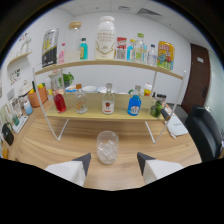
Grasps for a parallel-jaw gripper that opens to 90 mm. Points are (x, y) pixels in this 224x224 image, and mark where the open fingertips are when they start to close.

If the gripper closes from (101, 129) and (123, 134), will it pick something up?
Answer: No

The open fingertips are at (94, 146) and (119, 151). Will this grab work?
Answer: Yes

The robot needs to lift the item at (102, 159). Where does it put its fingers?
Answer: [[93, 143], [121, 144]]

